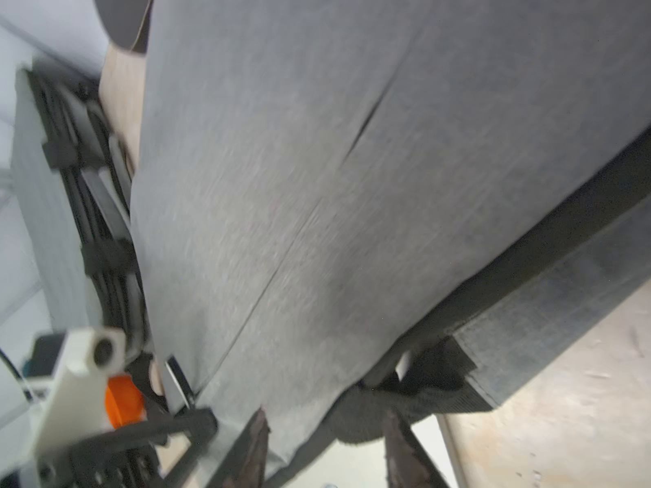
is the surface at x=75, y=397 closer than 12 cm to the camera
no
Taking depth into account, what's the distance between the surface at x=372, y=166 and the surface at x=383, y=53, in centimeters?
approximately 3.9 cm
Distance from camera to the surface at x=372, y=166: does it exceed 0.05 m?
yes
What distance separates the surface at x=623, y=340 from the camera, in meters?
approximately 0.103 m
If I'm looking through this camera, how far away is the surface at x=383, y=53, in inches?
approximately 4.2 in
